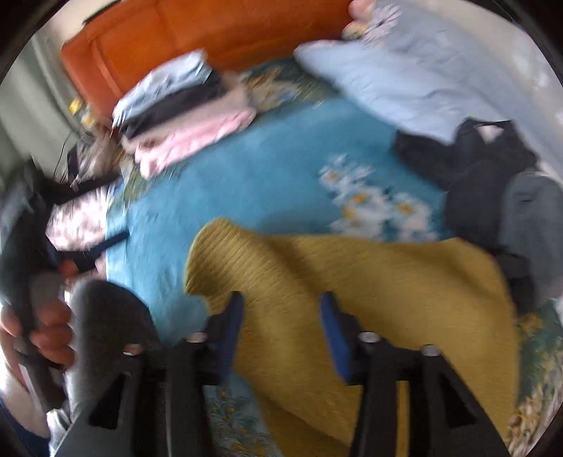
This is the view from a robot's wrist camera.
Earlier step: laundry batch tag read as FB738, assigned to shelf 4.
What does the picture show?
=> A gripper is held over a bed with a blue floral cover, a spread-out mustard-coloured garment, a stack of folded clothes and some dark clothing.
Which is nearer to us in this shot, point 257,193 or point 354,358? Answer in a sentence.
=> Checking point 257,193 against point 354,358, the one with less depth is point 354,358.
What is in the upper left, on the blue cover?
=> It is a stack of folded clothes.
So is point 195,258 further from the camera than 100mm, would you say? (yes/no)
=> yes
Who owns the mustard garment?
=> I can't tell from the photo who owns it.
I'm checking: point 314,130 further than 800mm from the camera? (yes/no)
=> no
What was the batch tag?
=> FB738
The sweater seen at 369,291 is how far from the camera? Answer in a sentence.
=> The sweater seen at 369,291 lies at roughly 214mm from the camera.
